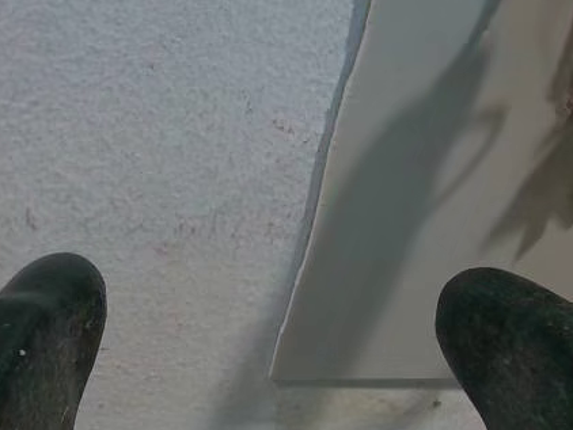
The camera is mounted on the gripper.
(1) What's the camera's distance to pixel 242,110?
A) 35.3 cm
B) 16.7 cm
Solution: B
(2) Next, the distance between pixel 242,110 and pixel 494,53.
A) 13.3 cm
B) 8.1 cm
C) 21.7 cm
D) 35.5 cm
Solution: B
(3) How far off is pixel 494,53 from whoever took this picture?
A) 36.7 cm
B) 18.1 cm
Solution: B
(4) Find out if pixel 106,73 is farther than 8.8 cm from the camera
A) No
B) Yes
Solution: B
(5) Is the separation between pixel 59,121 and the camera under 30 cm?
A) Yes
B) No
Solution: A
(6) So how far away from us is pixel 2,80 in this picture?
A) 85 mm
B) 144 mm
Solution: B
